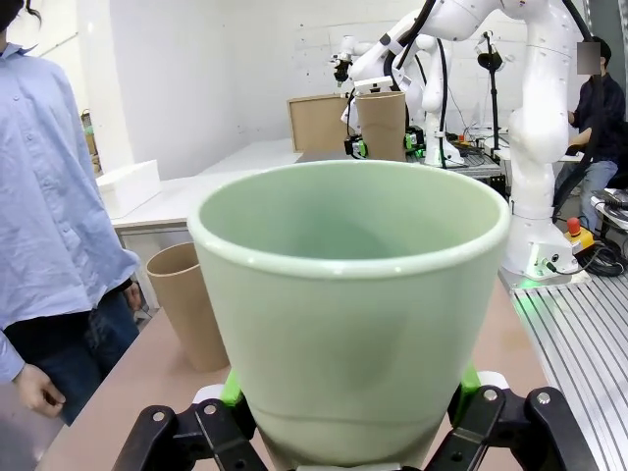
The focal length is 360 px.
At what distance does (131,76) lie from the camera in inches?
65.93

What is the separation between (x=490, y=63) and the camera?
5.310 ft

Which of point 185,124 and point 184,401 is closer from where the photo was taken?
point 184,401

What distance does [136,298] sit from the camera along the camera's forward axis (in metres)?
0.894

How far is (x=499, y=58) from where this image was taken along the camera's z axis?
156.1 centimetres

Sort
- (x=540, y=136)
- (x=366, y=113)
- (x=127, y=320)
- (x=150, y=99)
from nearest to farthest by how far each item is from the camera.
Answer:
1. (x=366, y=113)
2. (x=540, y=136)
3. (x=127, y=320)
4. (x=150, y=99)

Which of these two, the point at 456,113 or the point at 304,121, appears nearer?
the point at 304,121

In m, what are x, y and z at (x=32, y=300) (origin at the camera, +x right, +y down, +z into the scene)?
(-0.497, 0.105, 0.481)

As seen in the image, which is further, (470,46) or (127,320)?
(470,46)

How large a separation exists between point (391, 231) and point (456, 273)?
0.061m

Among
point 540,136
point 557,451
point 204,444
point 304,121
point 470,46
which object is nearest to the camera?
point 557,451

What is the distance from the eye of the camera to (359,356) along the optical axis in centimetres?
6.5

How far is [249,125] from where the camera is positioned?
3349 mm

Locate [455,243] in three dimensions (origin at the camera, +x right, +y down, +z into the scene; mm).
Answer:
(42, 1, 101)

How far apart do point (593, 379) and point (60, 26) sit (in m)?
3.641

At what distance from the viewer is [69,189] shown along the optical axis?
56.2cm

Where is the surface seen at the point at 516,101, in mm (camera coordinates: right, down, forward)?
(1866, -1294, 2749)

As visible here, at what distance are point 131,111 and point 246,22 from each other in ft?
6.079

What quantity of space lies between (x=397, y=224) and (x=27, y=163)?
0.631 m

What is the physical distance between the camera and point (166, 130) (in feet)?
6.749

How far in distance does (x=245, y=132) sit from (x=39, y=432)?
10.131ft

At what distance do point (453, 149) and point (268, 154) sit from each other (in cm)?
116.1

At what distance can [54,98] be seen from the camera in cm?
52.9
